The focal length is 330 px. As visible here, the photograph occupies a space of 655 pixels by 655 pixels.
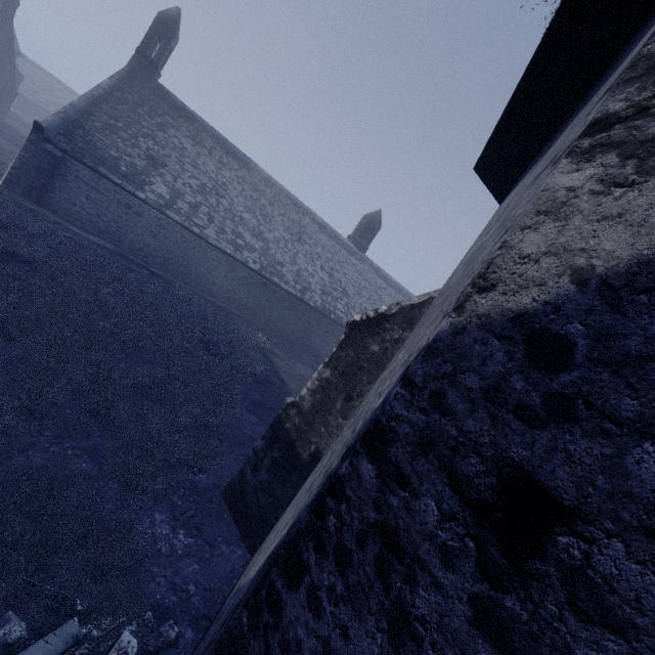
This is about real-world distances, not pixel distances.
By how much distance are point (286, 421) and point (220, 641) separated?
3.66m

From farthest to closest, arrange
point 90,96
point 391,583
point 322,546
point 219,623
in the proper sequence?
point 90,96
point 219,623
point 322,546
point 391,583

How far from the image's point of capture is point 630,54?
2.08m

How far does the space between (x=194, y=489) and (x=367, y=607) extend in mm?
5239

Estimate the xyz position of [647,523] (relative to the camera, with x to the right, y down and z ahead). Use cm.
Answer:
(98, 60, 101)

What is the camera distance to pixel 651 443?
3.54 ft

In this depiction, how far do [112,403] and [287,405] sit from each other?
3364 millimetres

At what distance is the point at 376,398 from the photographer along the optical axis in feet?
9.84

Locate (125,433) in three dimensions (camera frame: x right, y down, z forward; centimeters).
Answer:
(-354, 185, 573)

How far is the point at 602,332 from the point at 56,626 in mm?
4896

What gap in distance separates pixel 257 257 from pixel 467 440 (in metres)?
20.6

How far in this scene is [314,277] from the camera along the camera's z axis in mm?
24016

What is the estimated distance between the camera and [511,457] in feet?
4.48

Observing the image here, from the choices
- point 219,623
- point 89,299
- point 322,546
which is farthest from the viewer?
point 89,299

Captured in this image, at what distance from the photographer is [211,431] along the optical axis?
292 inches

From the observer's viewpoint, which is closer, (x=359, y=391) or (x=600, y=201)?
(x=600, y=201)

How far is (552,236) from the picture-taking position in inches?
66.1

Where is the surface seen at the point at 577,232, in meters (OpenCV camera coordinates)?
(1.21, -0.46, 1.59)

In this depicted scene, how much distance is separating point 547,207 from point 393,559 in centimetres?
197

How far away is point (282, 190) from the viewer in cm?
2544

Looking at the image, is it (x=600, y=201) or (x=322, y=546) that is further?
(x=322, y=546)

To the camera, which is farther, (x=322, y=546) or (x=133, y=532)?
(x=133, y=532)

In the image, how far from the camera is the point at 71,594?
3.20 meters
